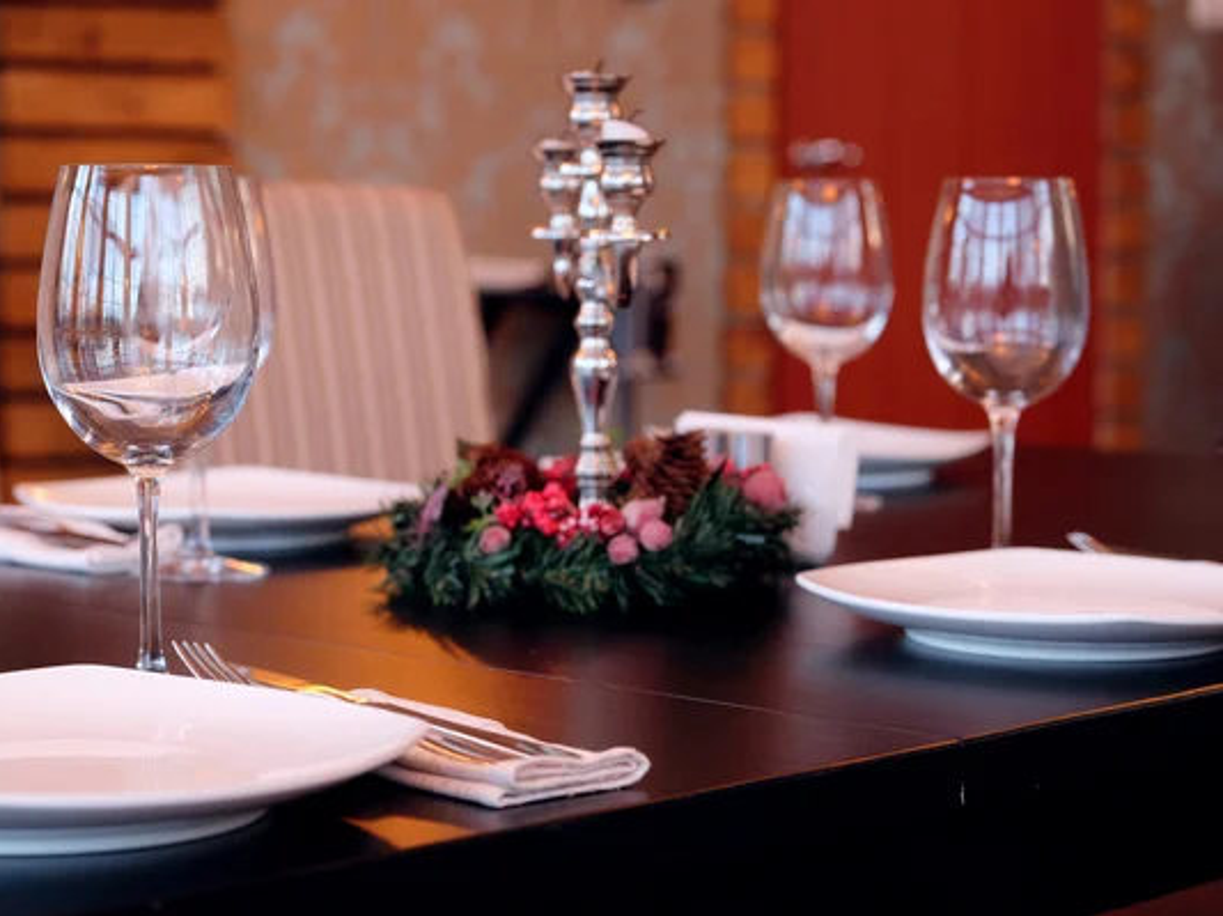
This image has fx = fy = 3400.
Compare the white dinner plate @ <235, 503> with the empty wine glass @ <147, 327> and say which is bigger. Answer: the white dinner plate
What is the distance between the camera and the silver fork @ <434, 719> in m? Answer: 1.42 m
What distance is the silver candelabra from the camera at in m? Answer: 1.96 m
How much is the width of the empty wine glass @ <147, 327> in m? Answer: 0.09 m
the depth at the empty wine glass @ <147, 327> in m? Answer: 1.43 m
